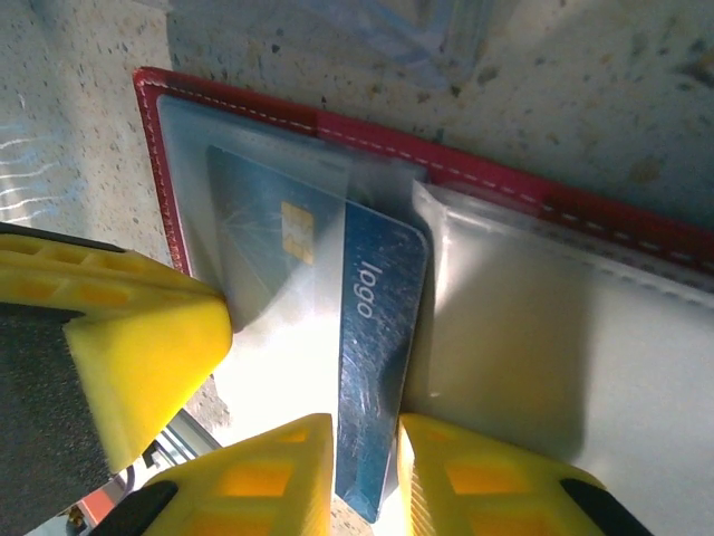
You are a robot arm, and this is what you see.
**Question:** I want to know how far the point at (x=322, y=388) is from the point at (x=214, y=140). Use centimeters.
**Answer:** roughly 6.0 centimeters

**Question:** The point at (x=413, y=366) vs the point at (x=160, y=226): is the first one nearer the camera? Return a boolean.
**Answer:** True

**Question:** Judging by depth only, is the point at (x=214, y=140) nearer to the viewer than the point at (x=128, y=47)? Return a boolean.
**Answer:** True

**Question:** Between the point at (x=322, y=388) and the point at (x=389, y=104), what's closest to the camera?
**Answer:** That would be the point at (x=389, y=104).

